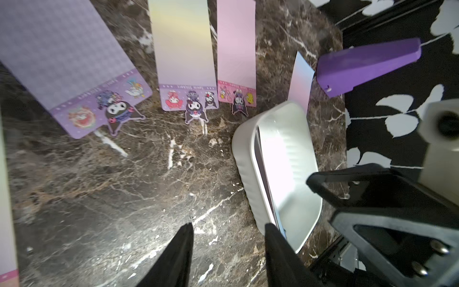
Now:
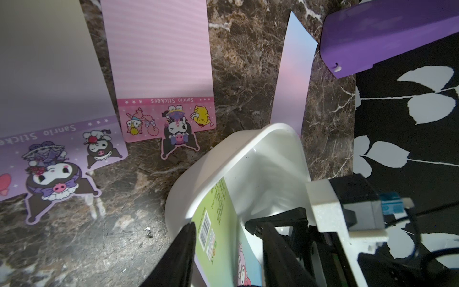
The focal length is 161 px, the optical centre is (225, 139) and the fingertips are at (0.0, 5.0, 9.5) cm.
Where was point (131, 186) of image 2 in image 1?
[217, 124]
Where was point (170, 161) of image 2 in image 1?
[234, 117]
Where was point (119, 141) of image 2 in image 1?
[216, 99]
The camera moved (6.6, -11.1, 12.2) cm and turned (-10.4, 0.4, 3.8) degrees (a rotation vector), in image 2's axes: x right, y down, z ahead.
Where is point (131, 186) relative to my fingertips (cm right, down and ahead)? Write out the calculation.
Same point in image 1: (217, 124)
Lens distortion: small
Corrected for the turn = (217, 124) rotated by (10.4, -0.4, -3.8) degrees = (214, 94)
Parallax in y = 94 - 186 = -92 px
Pixels from centre = 94 - 139 = -45 px
Depth = (focal length * move down - pixels from centre * move ahead) / parallax = (161 * (-11.1) - (-45) * 12.2) / (-92) = (-1787.1 - (-549)) / (-92) = -1238.1 / (-92) = 13.5 cm
Right of the camera ≈ -7.9 cm
Down from the camera ≈ 3.7 cm
From the fingertips = (right, down, depth) - fingertips = (-7.9, 3.7, 13.5) - (0.0, 5.0, 9.5) = (-7.9, -1.3, 4.0) cm
If I closed now, would that point be between the fingertips? no
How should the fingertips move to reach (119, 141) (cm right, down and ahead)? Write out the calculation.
Same point in image 1: (216, 99)
Lens distortion: small
Corrected for the turn = (216, 99) rotated by (10.4, -0.4, -3.8) degrees = (210, 67)
Parallax in x = 210 - 119 = 91 px
Pixels from centre = 210 - 225 = -15 px
Depth = (focal length * move right - pixels from centre * move ahead) / parallax = (161 * 6.6 - (-15) * 12.2) / 91 = (1062.6 - (-183)) / 91 = 1245.6 / 91 = 13.7 cm
Right of the camera = (x - centre x) * depth / focal length = (119 - 225) * 13.7 / 161 = -9.0 cm
Down from the camera = (y - centre y) * depth / focal length = (141 - 139) * 13.7 / 161 = 0.2 cm
From the fingertips = (right, down, depth) - fingertips = (-9.0, 0.2, 13.7) - (0.0, 5.0, 9.5) = (-9.0, -4.8, 4.2) cm
If I closed now, would that point be between the fingertips? no
